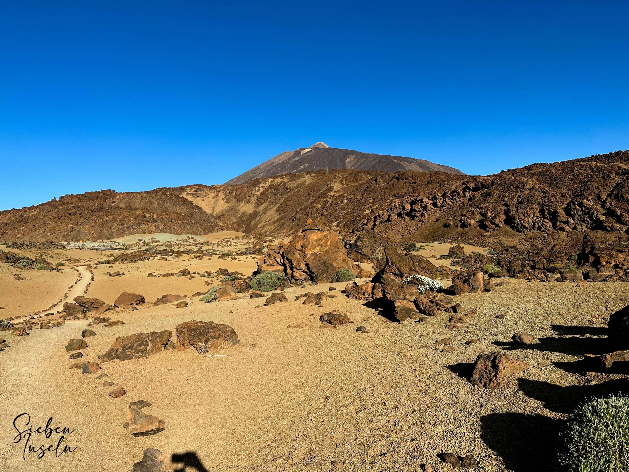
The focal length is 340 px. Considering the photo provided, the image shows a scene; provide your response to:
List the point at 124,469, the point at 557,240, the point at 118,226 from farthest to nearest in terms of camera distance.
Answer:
the point at 118,226
the point at 557,240
the point at 124,469

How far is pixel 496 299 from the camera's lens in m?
10.5

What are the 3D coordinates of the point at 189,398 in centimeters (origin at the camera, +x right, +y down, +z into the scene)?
(-248, 323, 679)

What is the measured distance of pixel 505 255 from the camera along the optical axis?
25812 millimetres

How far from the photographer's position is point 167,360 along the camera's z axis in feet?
28.6

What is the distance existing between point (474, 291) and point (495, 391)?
21.5 feet

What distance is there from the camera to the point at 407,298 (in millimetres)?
11727

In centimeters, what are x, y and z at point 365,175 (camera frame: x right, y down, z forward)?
(974, -1158, 6550)

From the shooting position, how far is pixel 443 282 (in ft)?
48.4

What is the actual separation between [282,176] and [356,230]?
35473mm

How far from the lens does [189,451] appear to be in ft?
17.2

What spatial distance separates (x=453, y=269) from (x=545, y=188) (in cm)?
2424

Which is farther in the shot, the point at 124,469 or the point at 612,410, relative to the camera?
the point at 124,469

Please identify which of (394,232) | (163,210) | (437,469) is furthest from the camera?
(163,210)

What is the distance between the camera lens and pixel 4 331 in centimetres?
1165

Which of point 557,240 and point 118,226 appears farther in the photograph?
point 118,226

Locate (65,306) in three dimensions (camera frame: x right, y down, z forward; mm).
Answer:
(-11396, 3247, 15625)

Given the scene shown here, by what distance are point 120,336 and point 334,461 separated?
335 inches

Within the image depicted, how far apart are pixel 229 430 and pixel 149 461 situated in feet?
3.99

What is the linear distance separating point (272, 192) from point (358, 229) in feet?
100

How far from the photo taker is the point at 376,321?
10609 millimetres

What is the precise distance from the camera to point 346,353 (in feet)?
27.4

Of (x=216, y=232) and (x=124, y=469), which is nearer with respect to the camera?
(x=124, y=469)
